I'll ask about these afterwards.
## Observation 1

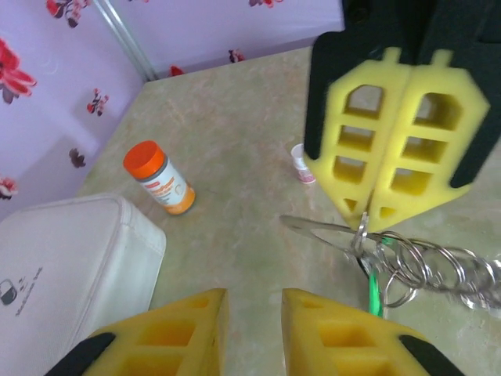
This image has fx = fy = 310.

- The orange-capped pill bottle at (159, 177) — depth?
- Maybe 0.398 m.
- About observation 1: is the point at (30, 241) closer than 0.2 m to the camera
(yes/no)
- No.
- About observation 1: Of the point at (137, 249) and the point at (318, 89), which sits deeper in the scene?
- It would be the point at (137, 249).
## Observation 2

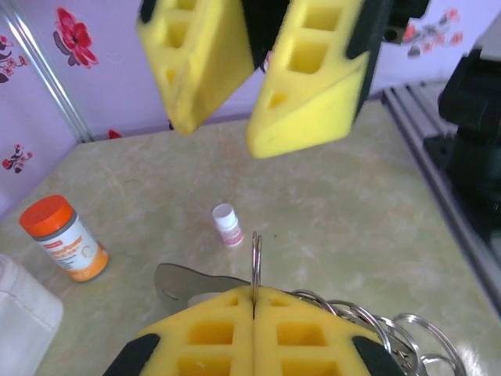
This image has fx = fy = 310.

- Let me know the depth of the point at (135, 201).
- The point at (135, 201) sits about 0.514 m away.
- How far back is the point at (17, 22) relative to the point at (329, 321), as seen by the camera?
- Looks like 0.559 m.
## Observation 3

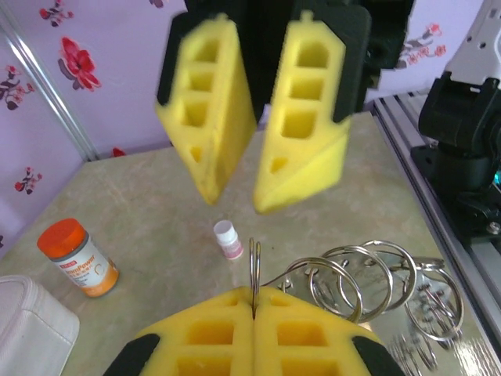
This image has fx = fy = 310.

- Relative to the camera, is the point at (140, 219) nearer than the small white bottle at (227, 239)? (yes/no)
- No.
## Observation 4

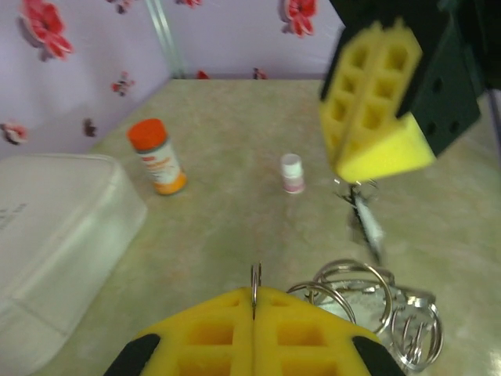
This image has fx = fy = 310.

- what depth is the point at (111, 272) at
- Looks like 0.388 m.
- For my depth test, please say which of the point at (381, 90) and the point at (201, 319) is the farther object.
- The farther one is the point at (381, 90).
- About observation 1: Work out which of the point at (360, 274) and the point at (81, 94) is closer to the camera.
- It looks like the point at (360, 274) is nearer.
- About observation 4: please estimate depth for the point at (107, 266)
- It's roughly 0.378 m from the lens.
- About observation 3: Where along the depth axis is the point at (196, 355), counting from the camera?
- Approximately 0.059 m.
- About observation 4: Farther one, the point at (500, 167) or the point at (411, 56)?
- The point at (500, 167) is deeper.
